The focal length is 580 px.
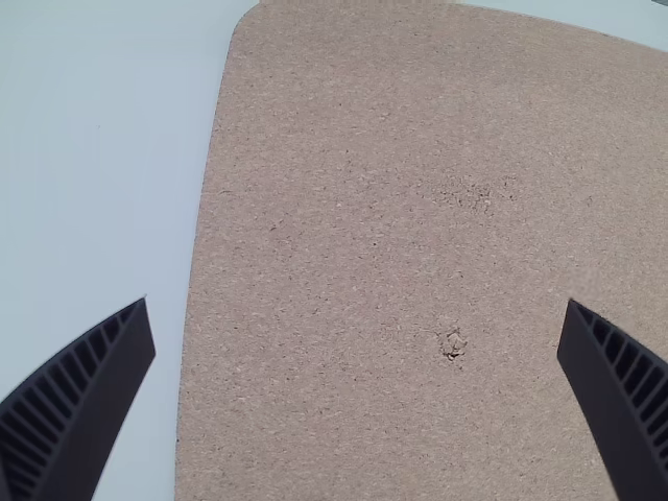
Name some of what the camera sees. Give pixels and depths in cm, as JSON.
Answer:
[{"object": "white desk", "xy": [94, 156], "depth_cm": 26.6}]

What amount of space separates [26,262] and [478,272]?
0.748ft

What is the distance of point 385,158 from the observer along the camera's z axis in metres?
0.271

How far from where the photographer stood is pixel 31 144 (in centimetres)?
26.6

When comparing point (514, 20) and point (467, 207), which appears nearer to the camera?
point (467, 207)

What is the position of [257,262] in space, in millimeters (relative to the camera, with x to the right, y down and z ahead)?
(-46, 1, 257)

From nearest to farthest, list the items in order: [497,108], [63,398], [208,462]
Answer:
1. [63,398]
2. [208,462]
3. [497,108]

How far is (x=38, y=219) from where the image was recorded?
257mm

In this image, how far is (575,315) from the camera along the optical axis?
12.3 centimetres

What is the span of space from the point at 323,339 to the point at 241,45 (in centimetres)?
15.9

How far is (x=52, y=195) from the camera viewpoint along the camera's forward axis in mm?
260

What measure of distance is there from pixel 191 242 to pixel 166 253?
0.013m

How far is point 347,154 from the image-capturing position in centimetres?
27.0

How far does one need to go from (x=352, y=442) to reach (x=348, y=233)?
94 millimetres

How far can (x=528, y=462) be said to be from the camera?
243 mm

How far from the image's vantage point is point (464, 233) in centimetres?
26.4

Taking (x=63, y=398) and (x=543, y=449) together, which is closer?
(x=63, y=398)

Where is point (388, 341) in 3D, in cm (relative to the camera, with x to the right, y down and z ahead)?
(1.3, 3.6, 25.1)
